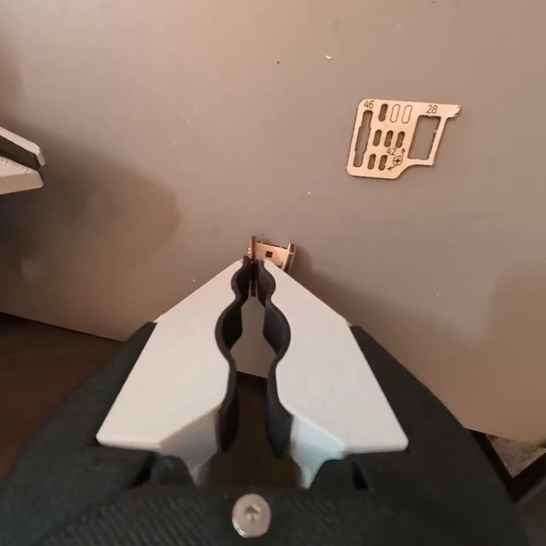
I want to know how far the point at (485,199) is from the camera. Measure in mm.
150
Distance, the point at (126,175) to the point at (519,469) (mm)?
303
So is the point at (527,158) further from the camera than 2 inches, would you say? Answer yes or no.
yes
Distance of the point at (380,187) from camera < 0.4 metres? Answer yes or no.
yes
